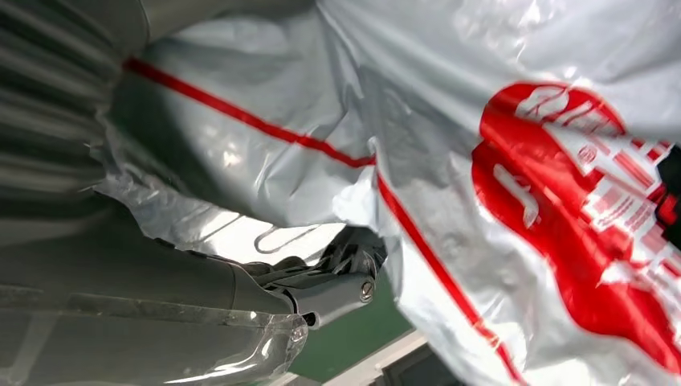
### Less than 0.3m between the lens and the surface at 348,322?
no

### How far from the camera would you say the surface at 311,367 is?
roughly 0.590m

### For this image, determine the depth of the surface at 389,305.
roughly 0.536m

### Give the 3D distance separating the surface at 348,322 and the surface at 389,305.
roughly 0.069m

